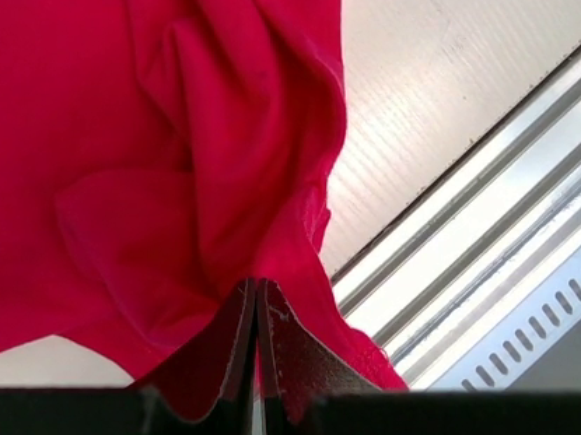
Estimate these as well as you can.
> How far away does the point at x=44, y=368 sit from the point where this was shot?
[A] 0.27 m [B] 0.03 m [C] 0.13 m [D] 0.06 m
[A] 0.27 m
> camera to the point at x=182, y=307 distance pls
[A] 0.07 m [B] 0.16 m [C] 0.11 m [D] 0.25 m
[D] 0.25 m
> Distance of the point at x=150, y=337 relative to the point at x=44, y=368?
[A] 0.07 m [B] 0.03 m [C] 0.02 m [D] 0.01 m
[A] 0.07 m
